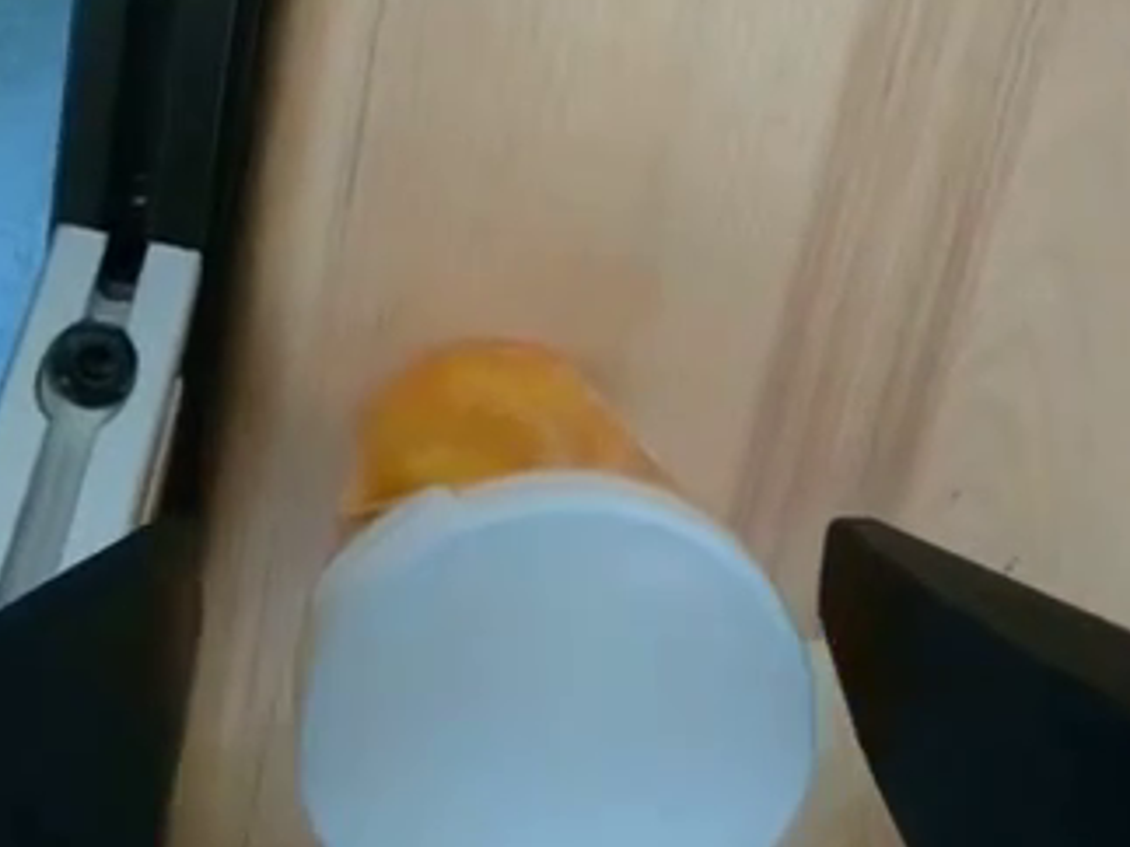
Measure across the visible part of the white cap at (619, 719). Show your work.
True size: about 4.3 cm
Edges: (302, 719), (813, 719)
Size in pixels = 813 - 302 = 511 px
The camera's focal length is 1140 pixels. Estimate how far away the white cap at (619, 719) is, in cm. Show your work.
Depth = focal length * true size / size in pixels = 1140 * 4.3 / 511 = 9.6 cm
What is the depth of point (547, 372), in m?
0.148
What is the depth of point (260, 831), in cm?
17.3
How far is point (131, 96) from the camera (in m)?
0.141
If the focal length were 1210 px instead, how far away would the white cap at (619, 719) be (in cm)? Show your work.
Depth = focal length * true size / size in pixels = 1210 * 4.3 / 511 = 10.2 cm
